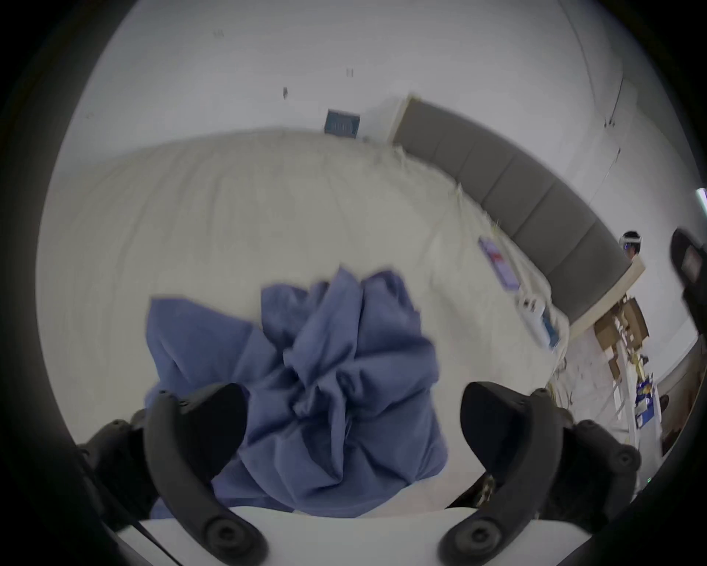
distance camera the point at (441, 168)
703 mm

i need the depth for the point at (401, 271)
337 mm

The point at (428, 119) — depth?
690 mm

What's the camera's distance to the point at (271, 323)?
216 mm

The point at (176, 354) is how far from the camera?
156 mm

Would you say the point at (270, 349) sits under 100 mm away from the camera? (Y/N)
N

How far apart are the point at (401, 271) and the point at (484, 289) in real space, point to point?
208 mm

